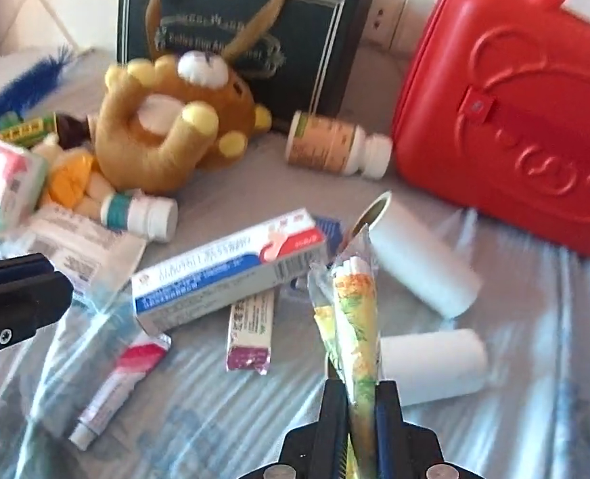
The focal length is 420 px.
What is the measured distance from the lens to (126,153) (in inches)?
12.09

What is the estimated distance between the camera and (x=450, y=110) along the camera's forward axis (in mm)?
346

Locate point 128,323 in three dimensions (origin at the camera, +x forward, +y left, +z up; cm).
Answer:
(26.9, 11.7, -5.5)

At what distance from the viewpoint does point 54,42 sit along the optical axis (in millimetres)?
620

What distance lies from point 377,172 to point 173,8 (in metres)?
0.293

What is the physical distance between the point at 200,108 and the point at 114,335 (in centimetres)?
17.2

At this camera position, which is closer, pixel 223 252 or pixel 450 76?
pixel 223 252

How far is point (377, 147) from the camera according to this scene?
1.325ft

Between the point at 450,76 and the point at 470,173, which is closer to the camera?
the point at 450,76

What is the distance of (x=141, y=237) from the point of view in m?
0.311

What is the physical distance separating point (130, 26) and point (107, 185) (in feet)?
0.779

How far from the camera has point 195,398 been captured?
0.240 metres

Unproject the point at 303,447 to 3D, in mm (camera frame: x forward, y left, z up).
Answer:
(88, -1, -48)

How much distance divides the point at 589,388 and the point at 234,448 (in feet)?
0.959

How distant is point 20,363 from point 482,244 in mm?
409

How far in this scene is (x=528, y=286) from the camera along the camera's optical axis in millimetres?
349

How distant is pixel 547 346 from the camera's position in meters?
0.298

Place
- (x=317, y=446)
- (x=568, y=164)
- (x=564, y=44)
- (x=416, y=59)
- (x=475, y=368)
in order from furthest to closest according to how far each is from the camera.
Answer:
(x=416, y=59) → (x=568, y=164) → (x=564, y=44) → (x=475, y=368) → (x=317, y=446)

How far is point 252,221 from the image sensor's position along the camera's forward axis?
0.359m

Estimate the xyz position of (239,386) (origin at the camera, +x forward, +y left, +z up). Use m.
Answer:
(0.250, 0.037, -0.091)

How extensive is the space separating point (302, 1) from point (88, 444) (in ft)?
1.319

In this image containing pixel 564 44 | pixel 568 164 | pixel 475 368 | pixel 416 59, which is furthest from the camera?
pixel 416 59

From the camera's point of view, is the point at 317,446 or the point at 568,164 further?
the point at 568,164
